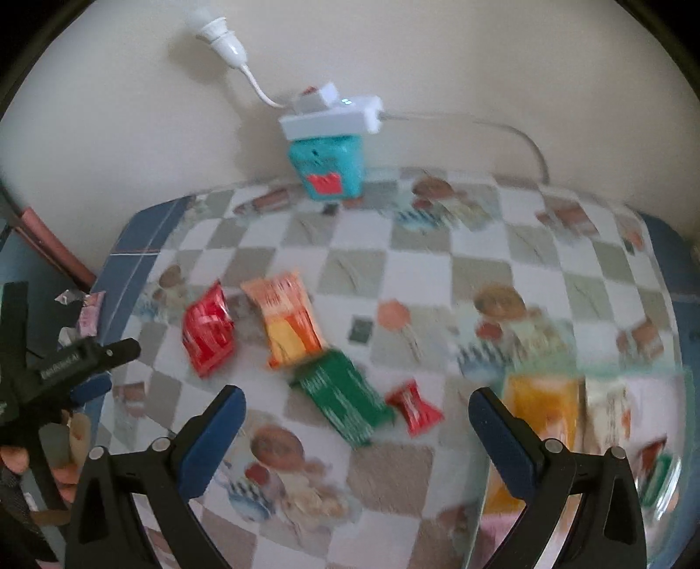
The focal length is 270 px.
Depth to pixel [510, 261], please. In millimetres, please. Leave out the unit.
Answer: 247
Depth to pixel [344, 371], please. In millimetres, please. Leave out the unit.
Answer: 205
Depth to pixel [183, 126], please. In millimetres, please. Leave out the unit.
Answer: 301
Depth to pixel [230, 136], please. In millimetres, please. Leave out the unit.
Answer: 323
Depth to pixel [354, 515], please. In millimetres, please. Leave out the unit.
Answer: 170
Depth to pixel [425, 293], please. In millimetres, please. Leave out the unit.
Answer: 249
